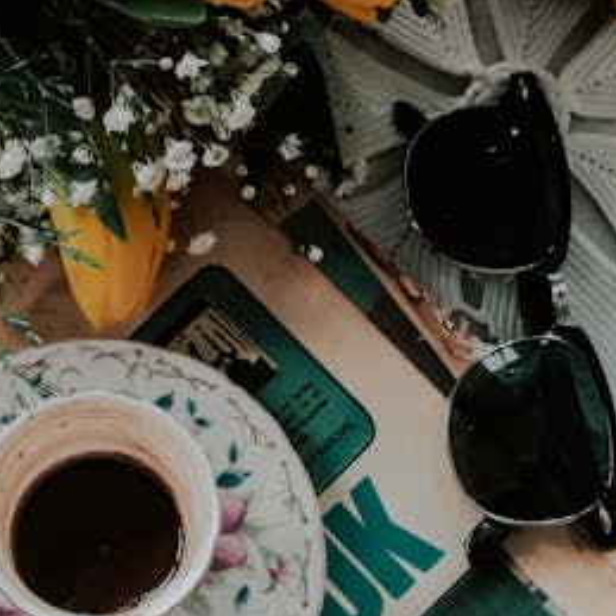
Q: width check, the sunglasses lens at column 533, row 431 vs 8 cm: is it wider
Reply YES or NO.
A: NO
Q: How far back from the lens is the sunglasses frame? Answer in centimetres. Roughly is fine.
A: about 72 cm
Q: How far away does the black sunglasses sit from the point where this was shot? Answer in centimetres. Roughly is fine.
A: about 70 cm
